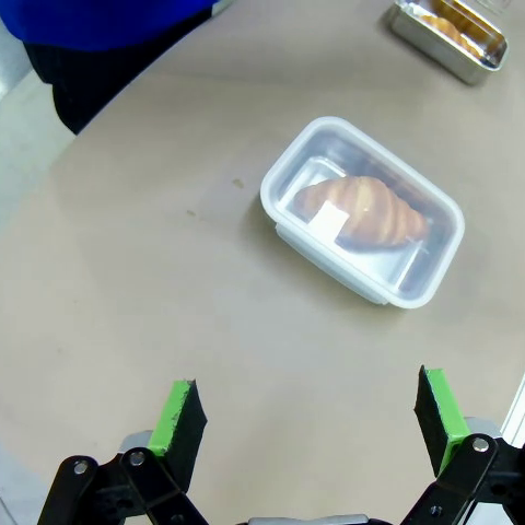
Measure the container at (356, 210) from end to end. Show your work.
Physical size ≈ 19.4 cm
Edges: (281, 156), (443, 275)
Size in pixels = √((443 − 281)² + (275 − 156)²) = 201 px
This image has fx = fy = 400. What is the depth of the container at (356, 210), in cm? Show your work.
Depth = focal length × physical size ÷ size in pixels = 400 × 19.4 ÷ 201 = 38.6 cm
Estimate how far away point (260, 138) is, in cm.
42.7
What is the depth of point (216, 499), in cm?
33.1
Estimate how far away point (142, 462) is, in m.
0.09
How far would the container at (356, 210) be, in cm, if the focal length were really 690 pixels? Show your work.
Depth = focal length × physical size ÷ size in pixels = 690 × 19.4 ÷ 201 = 66.6 cm
